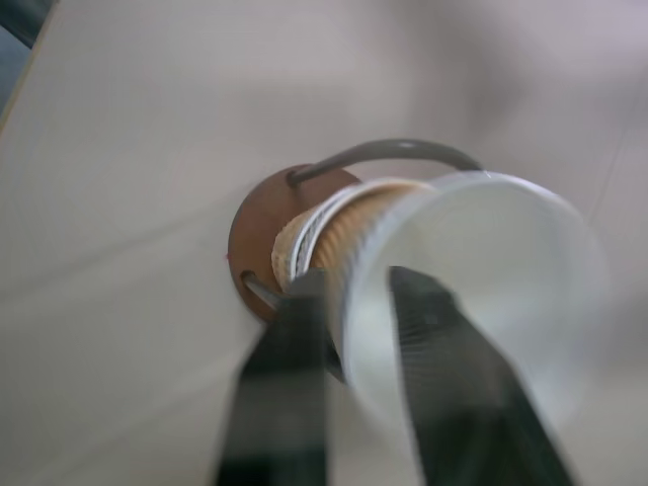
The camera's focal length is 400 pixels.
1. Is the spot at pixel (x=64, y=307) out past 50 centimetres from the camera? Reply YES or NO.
NO
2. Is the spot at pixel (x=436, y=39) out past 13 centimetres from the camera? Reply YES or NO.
YES
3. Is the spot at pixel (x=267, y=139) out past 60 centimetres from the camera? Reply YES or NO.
NO
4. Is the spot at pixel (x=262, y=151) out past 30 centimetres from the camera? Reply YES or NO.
NO
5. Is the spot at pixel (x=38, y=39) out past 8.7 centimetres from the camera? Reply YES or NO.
YES
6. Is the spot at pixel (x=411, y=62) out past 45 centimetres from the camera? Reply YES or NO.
NO
